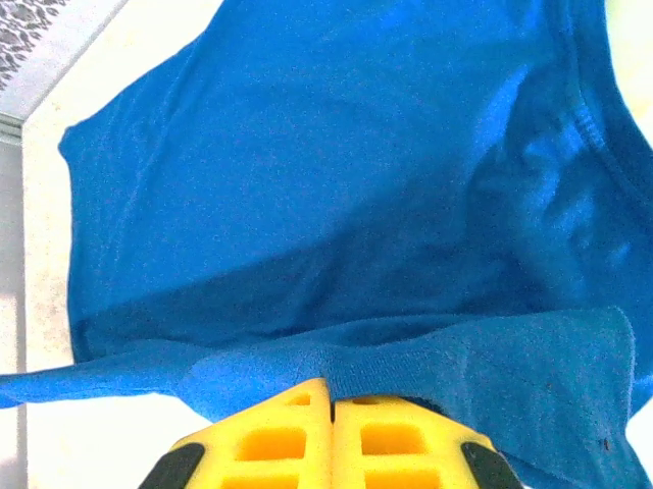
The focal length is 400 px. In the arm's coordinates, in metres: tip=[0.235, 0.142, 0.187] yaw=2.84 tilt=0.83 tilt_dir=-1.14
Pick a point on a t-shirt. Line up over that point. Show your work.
T-shirt: pixel (370, 196)
Going straight down, the gripper lands at: (502, 339)
Error right in the image ≈ -0.084 m
Error up in the image ≈ 0.098 m
Image right, in the arm's axes = (cos(yaw), sin(yaw)) = (cos(2.84), sin(2.84)) = (-0.955, 0.297)
Image up, in the arm's axes = (-sin(yaw), cos(yaw)) = (-0.297, -0.955)
Move = error right · image right + error up · image up = -0.084 · (-0.955, 0.297) + 0.098 · (-0.297, -0.955) = (0.051, -0.119) m
Goal = tip + move = (0.235, 0.142) + (0.051, -0.119) = (0.286, 0.023) m
Distance to move = √(0.051² + (-0.119)²) = 0.129 m
Already lined up (within 0.02 m)? 0.129 ≥ 0.02, so no
